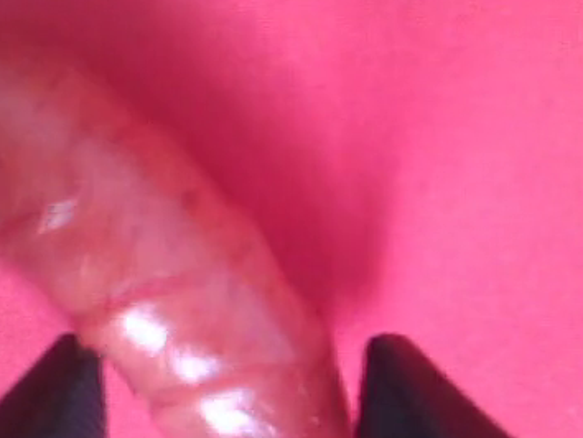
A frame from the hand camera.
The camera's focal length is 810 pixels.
farther one between point (35,335) and point (124,351): Point (35,335)
point (20,221) z distance from camera: 9.9 centimetres
greater camera distance (point (567,353), point (203,93)): Point (567,353)
3D dist point (20,221) to point (394,341): 5.3 centimetres
point (35,335) → point (203,93) length: 4.9 centimetres
point (343,201) distance from viewpoint: 12.5 centimetres
